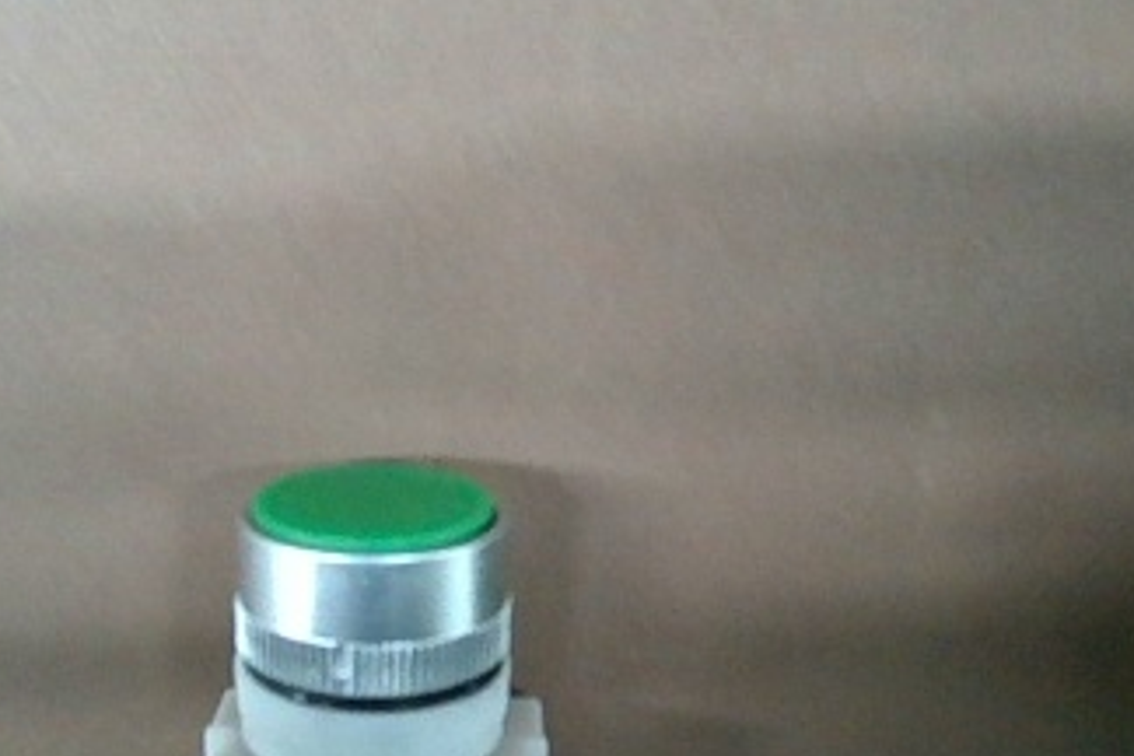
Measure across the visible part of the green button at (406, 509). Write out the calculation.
Physical span: about 2.3 cm
Edges: (250, 509), (495, 509)
Span in the image = 495 - 250 = 245 px
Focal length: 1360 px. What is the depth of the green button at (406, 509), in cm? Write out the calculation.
Distance from the camera = focal length * physical span / span in the image = 1360 * 2.3 / 245 = 12.8 cm
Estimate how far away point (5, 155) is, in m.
0.14
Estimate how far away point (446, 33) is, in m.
0.14
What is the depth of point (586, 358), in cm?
14.6
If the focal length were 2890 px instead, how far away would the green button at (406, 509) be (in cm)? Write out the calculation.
Distance from the camera = focal length * physical span / span in the image = 2890 * 2.3 / 245 = 27.1 cm
